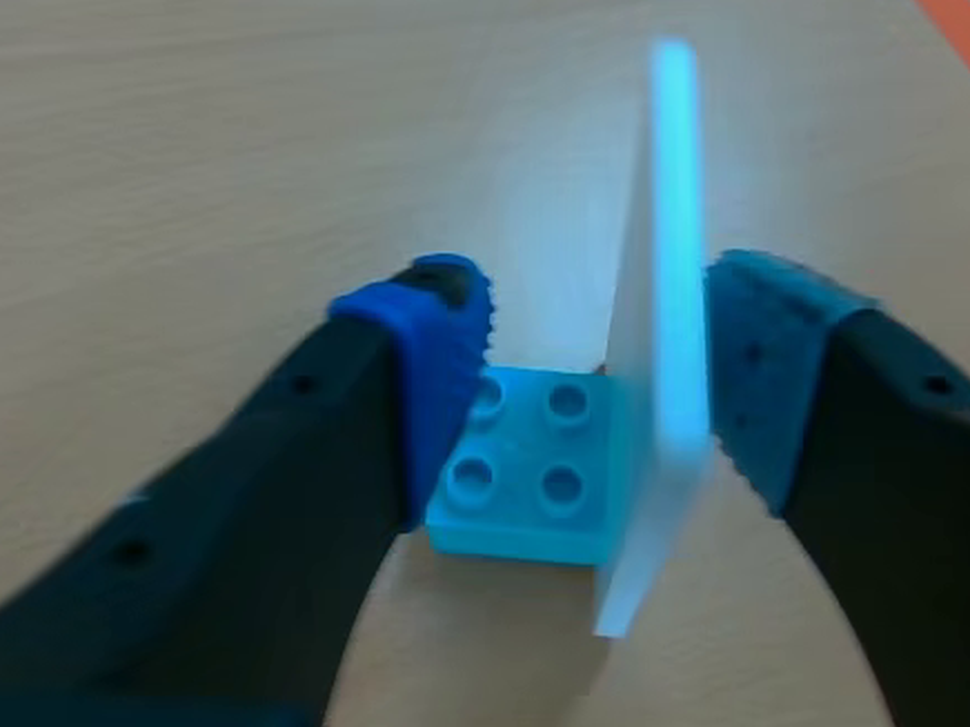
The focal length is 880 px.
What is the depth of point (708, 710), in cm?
15.9
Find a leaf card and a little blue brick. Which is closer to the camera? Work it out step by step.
Leaf card: pixel (675, 279), depth ≈ 11.3 cm
Little blue brick: pixel (528, 467), depth ≈ 16.7 cm
Depths: 11.3 < 16.7
Closer: leaf card
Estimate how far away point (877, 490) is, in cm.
10.5
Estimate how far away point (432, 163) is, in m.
0.210
